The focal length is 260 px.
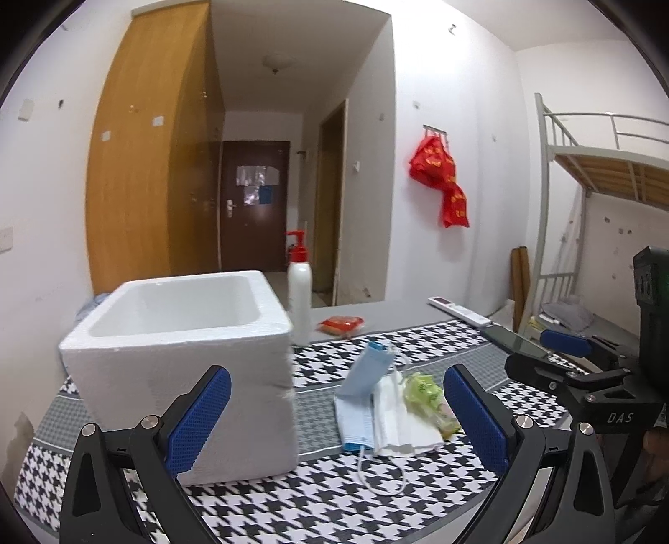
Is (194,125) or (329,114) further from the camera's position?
(329,114)

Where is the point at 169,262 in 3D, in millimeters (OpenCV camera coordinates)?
(-921, -159, 1199)

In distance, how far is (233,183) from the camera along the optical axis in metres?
3.349

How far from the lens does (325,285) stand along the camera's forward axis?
3.080 metres

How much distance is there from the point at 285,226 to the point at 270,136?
4.799ft

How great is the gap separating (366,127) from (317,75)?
1.335 m

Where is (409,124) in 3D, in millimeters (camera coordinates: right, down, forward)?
(451, -1021, 1299)

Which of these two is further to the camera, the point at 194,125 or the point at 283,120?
the point at 283,120

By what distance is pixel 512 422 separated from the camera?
6.2 centimetres

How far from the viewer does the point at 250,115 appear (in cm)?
309.6

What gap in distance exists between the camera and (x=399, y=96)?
121.7 cm

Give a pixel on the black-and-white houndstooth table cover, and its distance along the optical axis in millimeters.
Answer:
[318,506], 170 millimeters

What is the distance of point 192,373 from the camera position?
139 mm

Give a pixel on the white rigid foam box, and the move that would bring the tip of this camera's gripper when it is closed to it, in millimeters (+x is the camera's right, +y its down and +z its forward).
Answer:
[184, 356], offset (-93, 5, 4)

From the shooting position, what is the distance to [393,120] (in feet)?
4.245

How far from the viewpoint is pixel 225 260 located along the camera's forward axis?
3.650 m

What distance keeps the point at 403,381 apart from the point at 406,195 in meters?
1.352

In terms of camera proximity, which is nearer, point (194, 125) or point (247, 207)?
point (194, 125)

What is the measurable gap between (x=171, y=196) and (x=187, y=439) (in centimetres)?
151.9
